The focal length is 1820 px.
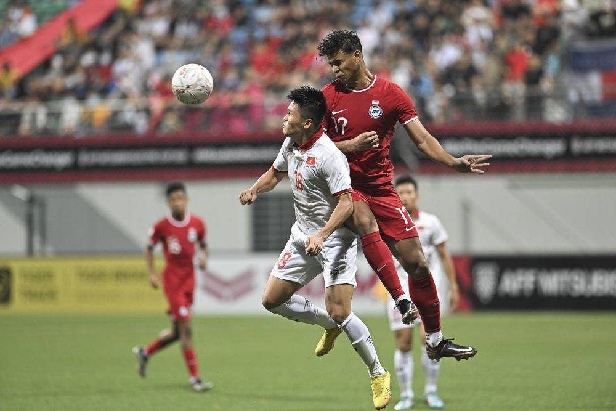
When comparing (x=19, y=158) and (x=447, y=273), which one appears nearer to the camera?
(x=447, y=273)

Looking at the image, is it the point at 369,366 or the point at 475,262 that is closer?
the point at 369,366

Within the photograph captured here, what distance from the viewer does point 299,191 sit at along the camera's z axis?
15406mm

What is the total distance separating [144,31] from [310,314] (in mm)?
34739

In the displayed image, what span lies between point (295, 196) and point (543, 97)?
2443 centimetres

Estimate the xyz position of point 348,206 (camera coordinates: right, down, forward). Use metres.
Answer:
(0.32, 0.01, 14.62)

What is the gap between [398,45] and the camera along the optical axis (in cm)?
4328

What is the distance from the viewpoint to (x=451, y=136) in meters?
42.5

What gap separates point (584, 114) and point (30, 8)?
20033mm

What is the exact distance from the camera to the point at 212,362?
27156mm

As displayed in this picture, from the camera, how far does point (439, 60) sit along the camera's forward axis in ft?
139

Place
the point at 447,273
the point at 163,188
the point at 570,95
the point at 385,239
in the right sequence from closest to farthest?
the point at 385,239 < the point at 447,273 < the point at 570,95 < the point at 163,188

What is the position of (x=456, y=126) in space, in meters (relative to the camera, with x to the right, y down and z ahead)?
(3.44, -1.83, 42.19)

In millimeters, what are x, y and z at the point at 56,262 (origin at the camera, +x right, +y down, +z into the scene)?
(-5936, 1340, 42969)

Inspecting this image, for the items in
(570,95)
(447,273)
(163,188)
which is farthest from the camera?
(163,188)

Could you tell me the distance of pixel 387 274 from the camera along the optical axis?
15258mm

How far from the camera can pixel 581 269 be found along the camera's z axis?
128 ft

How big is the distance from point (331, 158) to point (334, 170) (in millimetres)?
131

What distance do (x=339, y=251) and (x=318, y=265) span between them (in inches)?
14.1

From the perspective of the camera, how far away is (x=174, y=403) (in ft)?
63.4

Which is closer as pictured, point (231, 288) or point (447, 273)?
point (447, 273)

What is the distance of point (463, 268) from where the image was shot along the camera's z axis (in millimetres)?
40125

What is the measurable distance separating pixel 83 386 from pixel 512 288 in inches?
763
